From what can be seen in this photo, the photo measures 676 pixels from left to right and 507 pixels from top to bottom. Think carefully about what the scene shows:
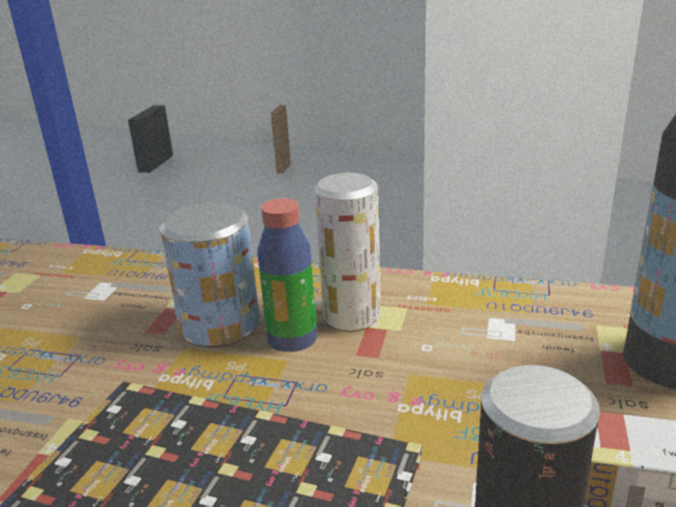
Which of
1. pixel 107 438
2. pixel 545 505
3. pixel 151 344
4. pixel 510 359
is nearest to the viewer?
pixel 545 505

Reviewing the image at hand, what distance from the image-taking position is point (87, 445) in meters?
0.476

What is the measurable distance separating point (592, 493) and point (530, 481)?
13.4 centimetres

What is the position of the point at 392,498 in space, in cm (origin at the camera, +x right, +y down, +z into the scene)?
(3.4, 15.3, 42.0)

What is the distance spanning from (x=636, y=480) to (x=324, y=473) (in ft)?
0.624

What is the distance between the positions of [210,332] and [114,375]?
0.086 meters

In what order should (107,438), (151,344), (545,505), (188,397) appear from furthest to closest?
(151,344) → (188,397) → (107,438) → (545,505)

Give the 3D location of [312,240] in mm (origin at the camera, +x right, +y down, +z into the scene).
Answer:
(-111, -57, 2882)

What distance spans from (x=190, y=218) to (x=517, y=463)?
0.360m

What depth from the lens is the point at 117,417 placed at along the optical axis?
500 mm

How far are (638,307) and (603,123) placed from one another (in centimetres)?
121.9

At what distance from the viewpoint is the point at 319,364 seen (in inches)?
22.12

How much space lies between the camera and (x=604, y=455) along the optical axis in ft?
1.319

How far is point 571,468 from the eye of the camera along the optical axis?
300 mm

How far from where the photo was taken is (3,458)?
0.482m

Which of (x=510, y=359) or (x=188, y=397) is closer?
(x=188, y=397)

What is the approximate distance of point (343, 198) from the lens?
0.540m

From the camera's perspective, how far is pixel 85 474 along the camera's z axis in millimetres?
451

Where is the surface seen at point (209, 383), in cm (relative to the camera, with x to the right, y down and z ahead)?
(-10.4, 10.6, 54.6)

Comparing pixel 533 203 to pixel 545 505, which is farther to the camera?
pixel 533 203

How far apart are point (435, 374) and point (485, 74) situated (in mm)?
1237

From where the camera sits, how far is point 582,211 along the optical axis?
5.655ft
